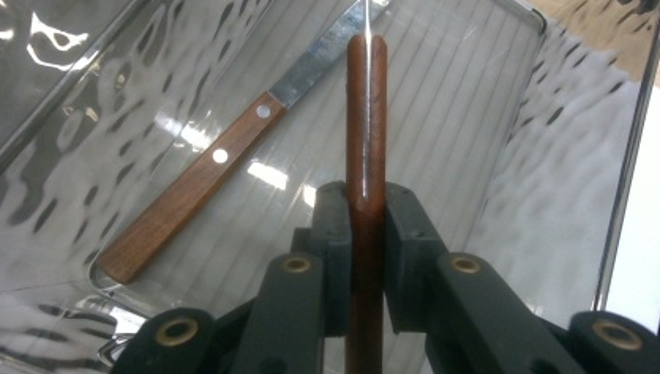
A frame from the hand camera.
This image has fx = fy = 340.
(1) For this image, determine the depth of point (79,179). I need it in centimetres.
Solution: 14.3
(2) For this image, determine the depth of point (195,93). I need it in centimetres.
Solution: 16.1
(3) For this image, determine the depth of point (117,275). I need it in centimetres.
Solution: 13.0
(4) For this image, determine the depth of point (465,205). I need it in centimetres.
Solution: 18.4
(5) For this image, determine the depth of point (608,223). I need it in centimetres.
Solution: 11.2
